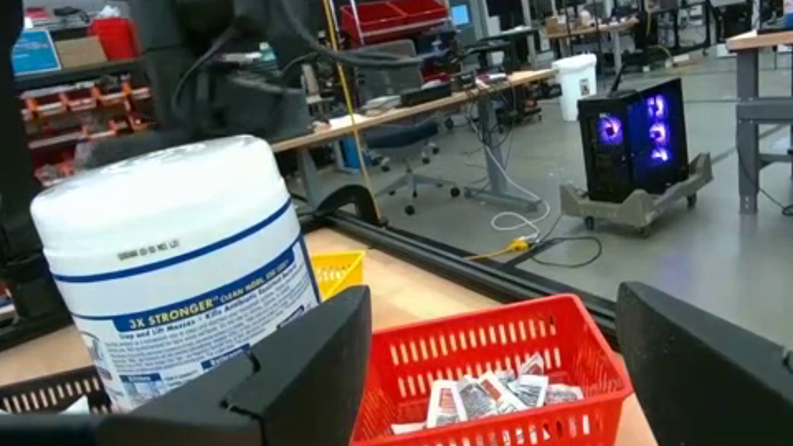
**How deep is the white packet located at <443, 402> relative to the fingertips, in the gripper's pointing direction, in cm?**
17.7

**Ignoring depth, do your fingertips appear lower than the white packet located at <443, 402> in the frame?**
no

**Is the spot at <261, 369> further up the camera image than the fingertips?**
no

